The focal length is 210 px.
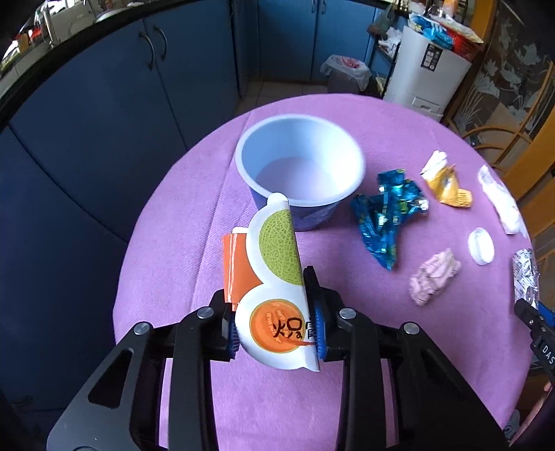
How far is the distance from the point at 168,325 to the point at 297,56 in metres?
1.575

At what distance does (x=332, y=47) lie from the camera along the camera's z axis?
1014mm

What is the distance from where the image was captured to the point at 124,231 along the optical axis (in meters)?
0.347

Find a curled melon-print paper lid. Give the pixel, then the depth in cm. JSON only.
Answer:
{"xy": [278, 278], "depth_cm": 8.2}

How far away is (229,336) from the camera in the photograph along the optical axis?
70mm

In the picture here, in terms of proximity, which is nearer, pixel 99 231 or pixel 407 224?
pixel 407 224

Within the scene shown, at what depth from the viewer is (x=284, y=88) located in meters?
1.284

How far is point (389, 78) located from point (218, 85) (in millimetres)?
857

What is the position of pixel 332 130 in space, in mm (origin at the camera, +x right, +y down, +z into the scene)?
(40, -67, 141)

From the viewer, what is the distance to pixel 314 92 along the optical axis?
4.158 feet

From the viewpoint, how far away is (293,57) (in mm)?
1118

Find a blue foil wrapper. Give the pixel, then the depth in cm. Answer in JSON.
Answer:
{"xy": [385, 212], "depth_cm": 13.9}

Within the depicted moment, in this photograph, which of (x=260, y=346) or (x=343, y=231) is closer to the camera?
(x=260, y=346)

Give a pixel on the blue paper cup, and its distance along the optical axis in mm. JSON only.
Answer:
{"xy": [300, 167], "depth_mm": 170}

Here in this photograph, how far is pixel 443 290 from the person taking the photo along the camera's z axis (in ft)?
0.441

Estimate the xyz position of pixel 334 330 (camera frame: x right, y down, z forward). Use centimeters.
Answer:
(2.2, 4.1, 7.1)

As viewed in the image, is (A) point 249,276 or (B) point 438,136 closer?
(A) point 249,276

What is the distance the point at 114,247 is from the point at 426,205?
1.564ft

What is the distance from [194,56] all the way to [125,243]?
1.961 ft

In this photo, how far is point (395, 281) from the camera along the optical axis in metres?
0.141
